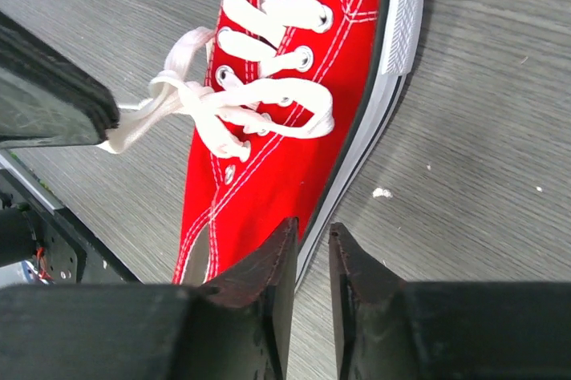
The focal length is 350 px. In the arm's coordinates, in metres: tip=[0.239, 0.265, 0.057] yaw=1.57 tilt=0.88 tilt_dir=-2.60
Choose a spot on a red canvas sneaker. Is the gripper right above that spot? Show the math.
Red canvas sneaker: pixel (310, 54)
Going straight down, the gripper lands at: (355, 210)
Offset right in the picture ≈ 0.002 m
Offset up in the picture ≈ 0.071 m
Picture right, in the arm's axes = (cos(yaw), sin(yaw)) = (cos(1.57), sin(1.57)) = (0.001, 1.000)
Picture up, in the arm's axes = (-sin(yaw), cos(yaw)) = (-1.000, 0.001)
Move = offset right × picture right + offset up × picture up = 0.002 × (0.001, 1.000) + 0.071 × (-1.000, 0.001) = (-0.071, 0.002) m
New position = tip + move = (0.239, 0.265) + (-0.071, 0.002) = (0.168, 0.267) m
Distance to move = √((-0.071)² + 0.002²) = 0.071 m
Lined up (within 0.02 m)? 0.071 ≥ 0.02, so no
